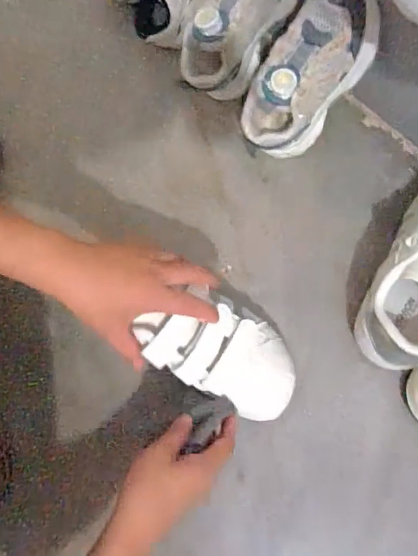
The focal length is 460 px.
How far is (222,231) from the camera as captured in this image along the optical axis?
0.573m

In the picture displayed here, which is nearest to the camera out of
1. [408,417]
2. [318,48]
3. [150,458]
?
[150,458]

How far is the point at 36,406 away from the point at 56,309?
10.8 centimetres

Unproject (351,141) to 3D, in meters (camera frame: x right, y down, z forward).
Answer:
(0.183, -0.175, 0.579)

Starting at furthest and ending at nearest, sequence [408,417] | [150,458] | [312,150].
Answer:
[312,150], [408,417], [150,458]

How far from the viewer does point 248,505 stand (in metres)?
0.509

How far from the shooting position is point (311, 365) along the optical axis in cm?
52.8

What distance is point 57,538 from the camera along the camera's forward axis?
1.632ft

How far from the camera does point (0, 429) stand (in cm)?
52.0

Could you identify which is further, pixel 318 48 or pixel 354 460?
pixel 354 460

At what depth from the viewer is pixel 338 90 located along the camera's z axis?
0.503 meters

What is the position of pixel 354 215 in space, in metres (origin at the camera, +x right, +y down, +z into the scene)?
(0.180, -0.078, 0.564)

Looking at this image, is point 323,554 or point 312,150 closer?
point 323,554

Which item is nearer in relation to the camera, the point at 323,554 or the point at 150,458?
the point at 150,458

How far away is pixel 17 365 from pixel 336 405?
356mm

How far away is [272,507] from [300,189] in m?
0.362

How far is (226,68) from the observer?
1.720 ft

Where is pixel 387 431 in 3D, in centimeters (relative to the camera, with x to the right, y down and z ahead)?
(19.1, 16.2, 50.6)

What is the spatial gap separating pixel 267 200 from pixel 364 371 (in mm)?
231

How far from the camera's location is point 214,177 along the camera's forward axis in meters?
0.587

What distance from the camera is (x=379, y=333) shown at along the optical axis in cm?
45.2

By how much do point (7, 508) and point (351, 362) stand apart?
39.0 cm

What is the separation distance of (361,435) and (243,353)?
166 millimetres
